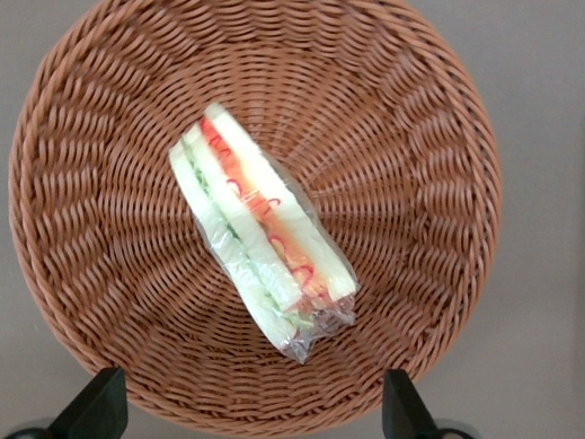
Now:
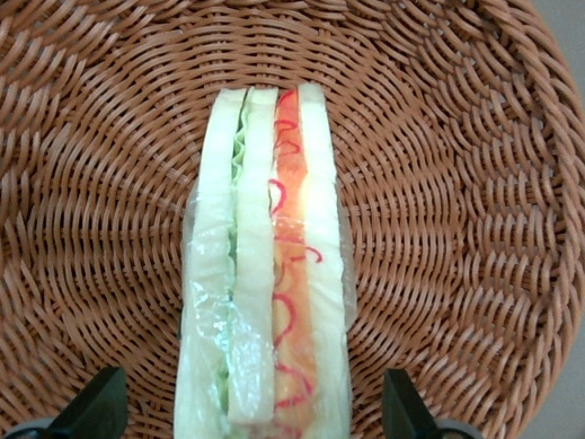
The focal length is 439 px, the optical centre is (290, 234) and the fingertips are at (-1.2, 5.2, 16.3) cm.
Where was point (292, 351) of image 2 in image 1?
[293, 258]
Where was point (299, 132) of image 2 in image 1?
[224, 141]
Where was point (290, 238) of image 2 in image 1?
[257, 203]
